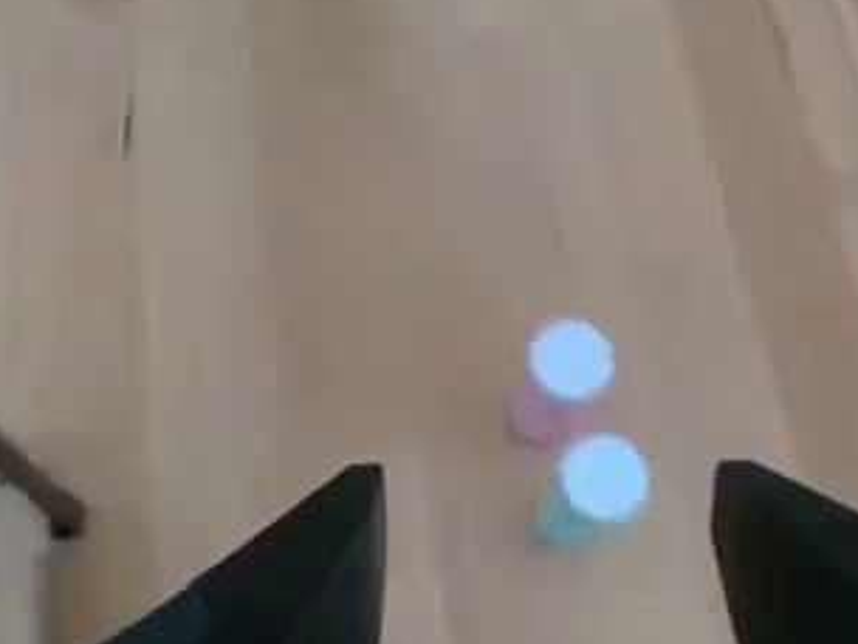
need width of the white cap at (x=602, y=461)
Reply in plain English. I'd put it at 2.6 centimeters.
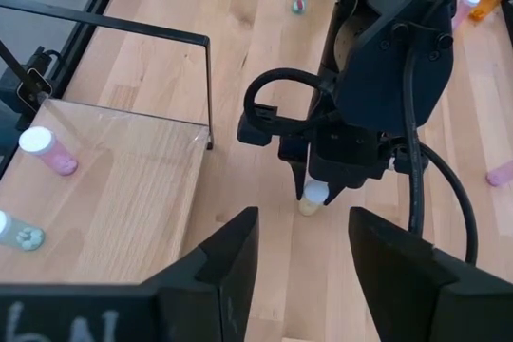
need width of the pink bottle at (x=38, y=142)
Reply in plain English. I'd put it at 2.4 centimeters.
